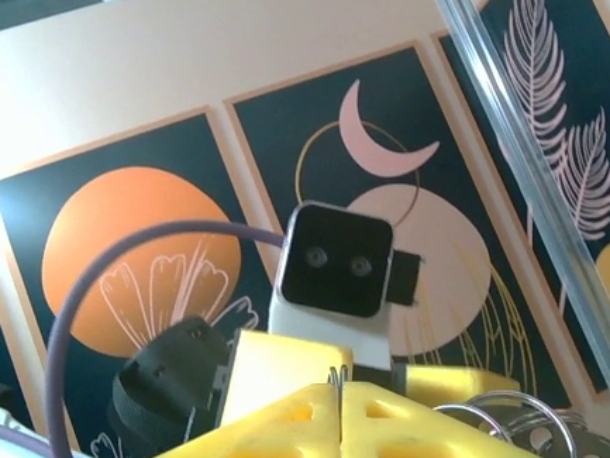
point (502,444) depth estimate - 2.7 inches
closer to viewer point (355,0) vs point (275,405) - Point (275,405)
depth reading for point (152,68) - 32.2 inches
